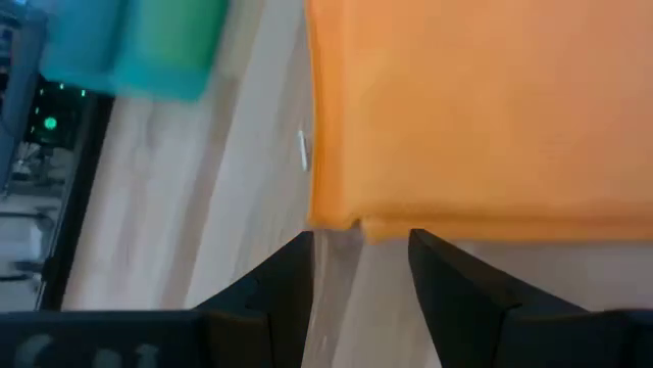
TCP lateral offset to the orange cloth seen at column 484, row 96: Right by 0.05 m.
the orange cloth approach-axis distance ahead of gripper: 0.04 m.
